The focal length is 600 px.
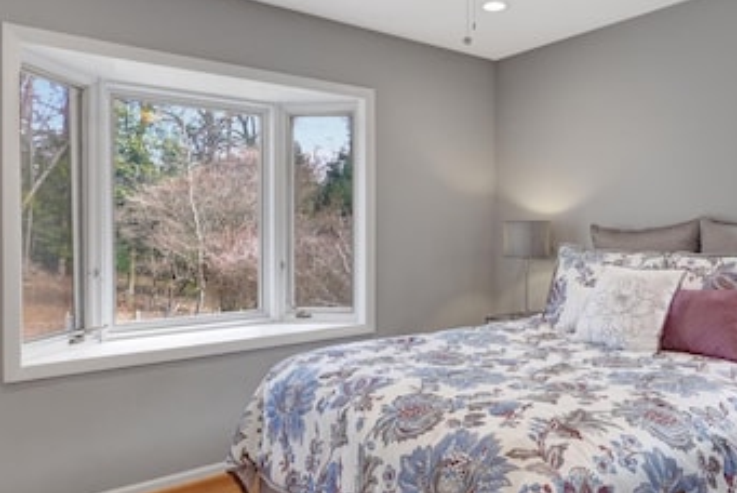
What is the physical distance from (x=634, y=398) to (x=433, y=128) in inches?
105

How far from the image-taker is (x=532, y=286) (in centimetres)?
410

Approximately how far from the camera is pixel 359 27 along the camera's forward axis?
369 centimetres

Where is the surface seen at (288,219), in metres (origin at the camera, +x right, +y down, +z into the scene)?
(-0.48, -0.18, 3.98)

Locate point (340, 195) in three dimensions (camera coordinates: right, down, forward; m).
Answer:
(-0.16, -0.34, 3.99)

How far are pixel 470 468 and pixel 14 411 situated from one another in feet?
7.30

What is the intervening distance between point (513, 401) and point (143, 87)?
280 cm

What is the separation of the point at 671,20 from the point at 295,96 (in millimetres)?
2242

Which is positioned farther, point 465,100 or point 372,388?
point 465,100

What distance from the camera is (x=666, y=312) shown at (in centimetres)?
233

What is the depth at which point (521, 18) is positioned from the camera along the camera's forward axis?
3403mm

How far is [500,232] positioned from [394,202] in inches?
38.1

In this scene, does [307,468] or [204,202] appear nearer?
[307,468]

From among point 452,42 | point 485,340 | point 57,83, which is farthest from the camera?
point 452,42

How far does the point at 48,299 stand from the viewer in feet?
10.6

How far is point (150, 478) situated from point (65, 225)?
1338 mm

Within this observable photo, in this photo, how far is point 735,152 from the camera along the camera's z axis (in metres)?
2.82

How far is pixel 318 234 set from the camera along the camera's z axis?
403cm

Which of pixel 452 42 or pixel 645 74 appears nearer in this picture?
pixel 645 74

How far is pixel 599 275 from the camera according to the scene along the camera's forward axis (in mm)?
2672

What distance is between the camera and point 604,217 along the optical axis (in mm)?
3546

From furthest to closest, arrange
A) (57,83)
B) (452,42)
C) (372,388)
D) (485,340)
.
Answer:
(452,42)
(57,83)
(485,340)
(372,388)

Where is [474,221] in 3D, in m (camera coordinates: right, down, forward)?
(0.79, -0.18, 4.27)
